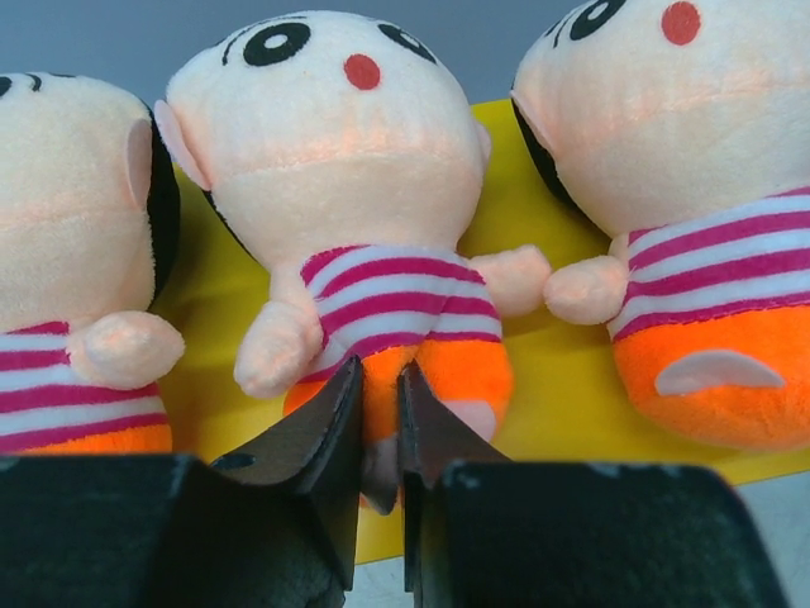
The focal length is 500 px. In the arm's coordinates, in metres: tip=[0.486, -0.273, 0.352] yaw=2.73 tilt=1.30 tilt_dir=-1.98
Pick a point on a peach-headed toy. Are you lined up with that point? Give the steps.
Peach-headed toy: pixel (336, 146)
Where the gripper would land if it went straight down: (385, 366)
Gap right in the image ≈ -0.013 m
Gap up in the image ≈ 0.055 m
Image right, in the arm's axes = (cos(yaw), sin(yaw)) = (cos(2.73), sin(2.73)) = (-0.916, 0.400)
Image up, in the arm's axes = (-sin(yaw), cos(yaw)) = (-0.400, -0.916)
Move = gap right × image right + gap up × image up = -0.013 × (-0.916, 0.400) + 0.055 × (-0.400, -0.916) = (-0.010, -0.056) m
Goal = tip + move = (0.486, -0.273) + (-0.010, -0.056) = (0.476, -0.329) m
Length of the move = √((-0.010)² + (-0.056)²) = 0.057 m
Lined up (within 0.02 m)? 0.057 ≥ 0.02, so no
